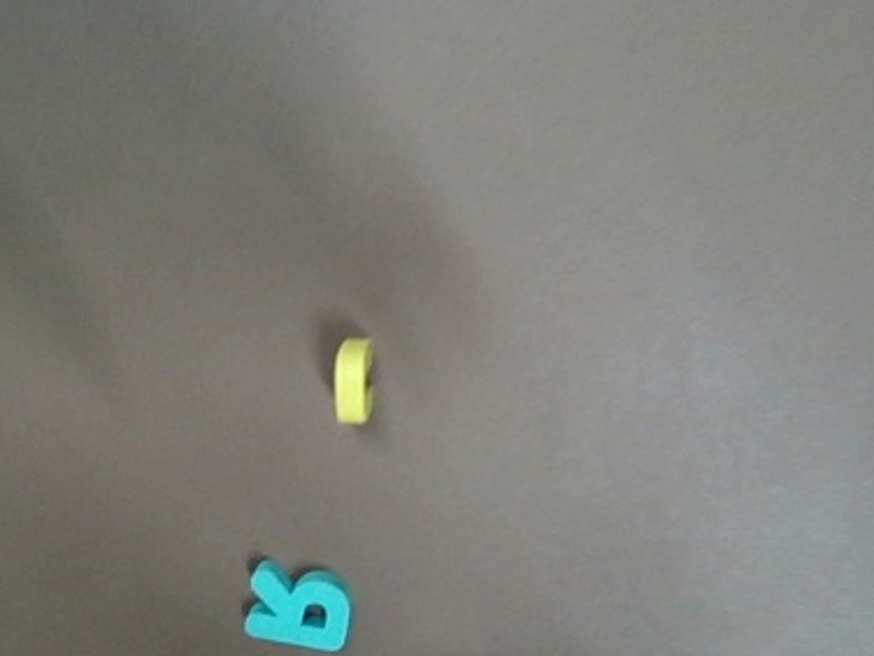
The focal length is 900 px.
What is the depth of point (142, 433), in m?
0.290
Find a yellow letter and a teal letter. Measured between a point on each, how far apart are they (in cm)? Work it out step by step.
Yellow letter: at (356, 380), depth ≈ 26.4 cm
Teal letter: at (301, 605), depth ≈ 30.0 cm
Gap across the image ≈ 7.6 cm
Depth gap = 30.0 − 26.4 = 3.6 cm
Total distance = √(gap across the image² + depth gap²) = √(7.6² + 3.6²) = 8.4 cm
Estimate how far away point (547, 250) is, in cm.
27.3
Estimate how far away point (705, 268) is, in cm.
27.4
